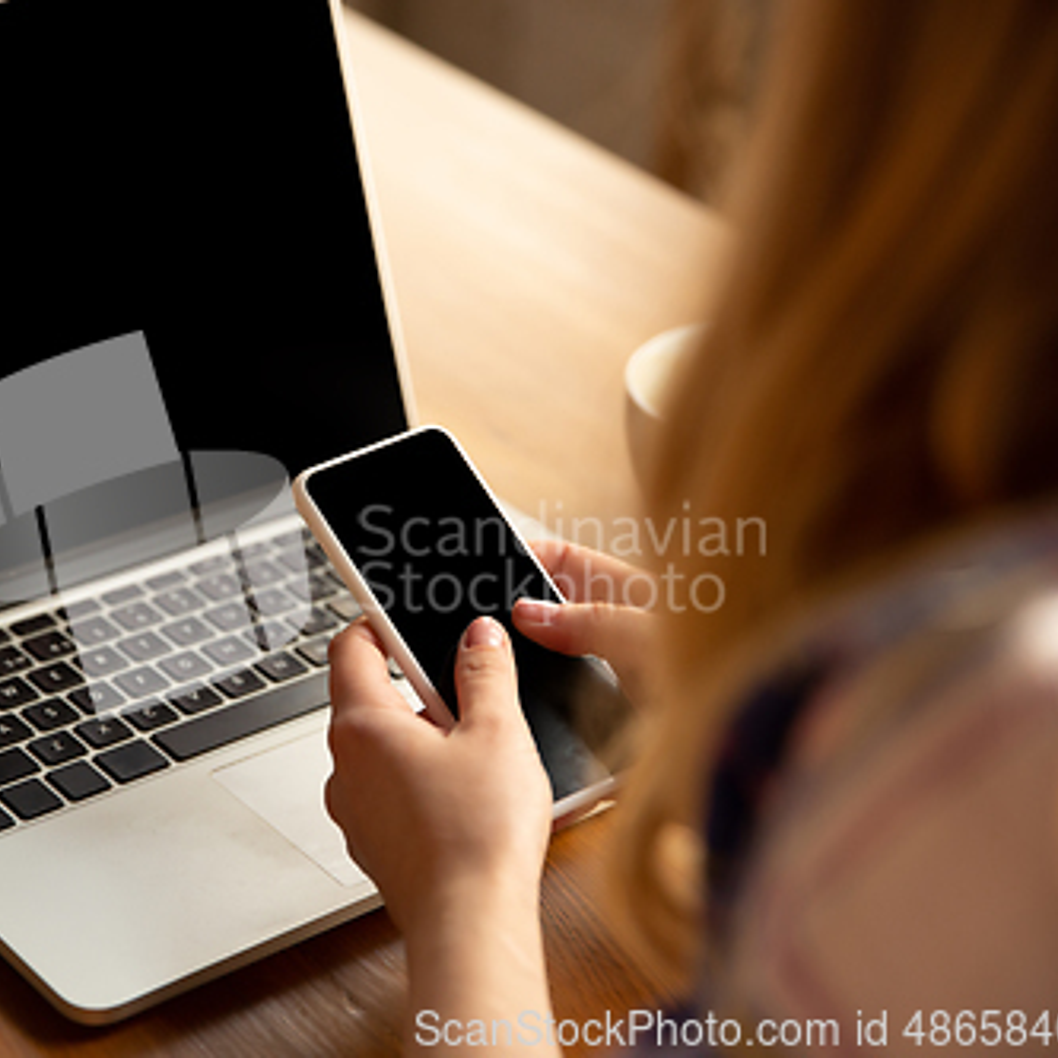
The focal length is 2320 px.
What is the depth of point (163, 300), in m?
0.90
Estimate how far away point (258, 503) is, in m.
0.92
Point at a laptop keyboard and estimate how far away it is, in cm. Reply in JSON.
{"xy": [106, 684], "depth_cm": 82.8}
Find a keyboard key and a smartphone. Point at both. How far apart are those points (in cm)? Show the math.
Keyboard key: pixel (243, 719), depth ≈ 82.1 cm
Smartphone: pixel (452, 583), depth ≈ 80.6 cm
Offset across the image ≈ 8.8 cm
Depth offset = 82.1 - 80.6 = 1.5 cm
Straight-line distance = √(offset across the image² + depth offset²) = √(8.8² + 1.5²) = 8.9 cm
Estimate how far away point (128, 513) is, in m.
0.90
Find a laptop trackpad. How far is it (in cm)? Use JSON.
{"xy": [293, 802], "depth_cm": 78.9}
